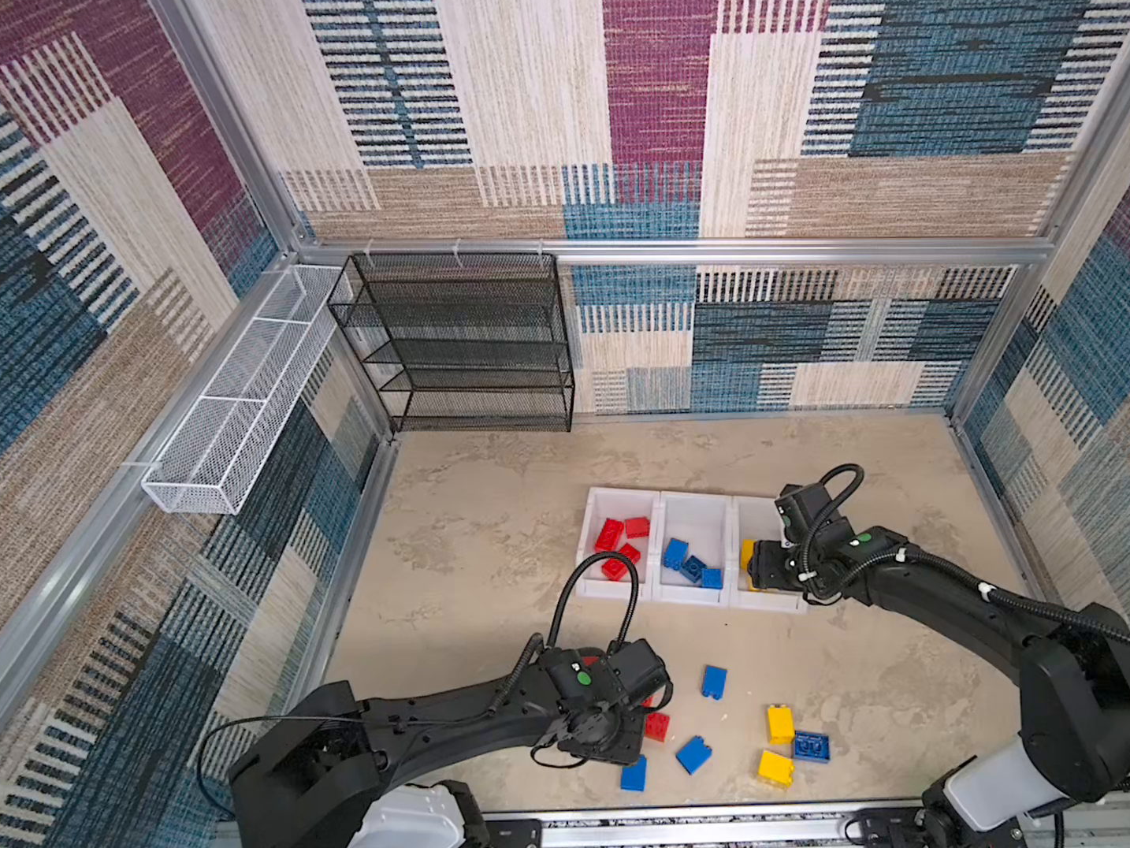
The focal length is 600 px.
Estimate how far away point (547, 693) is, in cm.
56.4
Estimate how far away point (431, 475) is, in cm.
114.2
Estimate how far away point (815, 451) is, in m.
1.176
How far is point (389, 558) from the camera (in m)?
1.032
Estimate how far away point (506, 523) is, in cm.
107.5
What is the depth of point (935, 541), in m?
1.039
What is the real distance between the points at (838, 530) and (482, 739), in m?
0.444
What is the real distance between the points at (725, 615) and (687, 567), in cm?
9.9
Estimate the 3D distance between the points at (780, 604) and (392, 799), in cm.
58.6
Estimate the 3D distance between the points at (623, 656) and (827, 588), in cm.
24.0
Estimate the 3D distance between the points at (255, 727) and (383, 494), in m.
0.436
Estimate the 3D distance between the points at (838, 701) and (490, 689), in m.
0.548
